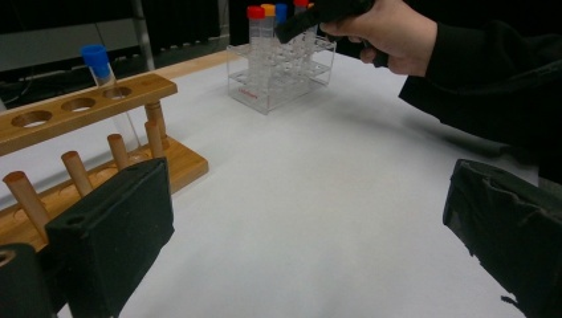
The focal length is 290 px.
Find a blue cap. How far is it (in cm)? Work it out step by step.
Pixel: (94, 53)
Edge pixels: (92, 45), (100, 77)
Size in pixels = √((100 − 92)² + (77 − 45)²) = 33 px
Actual size ≈ 2.3 cm
Distance = focal length × actual size ÷ size in pixels = 290 × 2.3 ÷ 33 = 20.2 cm
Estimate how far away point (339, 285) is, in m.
0.21
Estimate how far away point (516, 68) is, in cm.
28.4
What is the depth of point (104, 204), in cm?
6.2
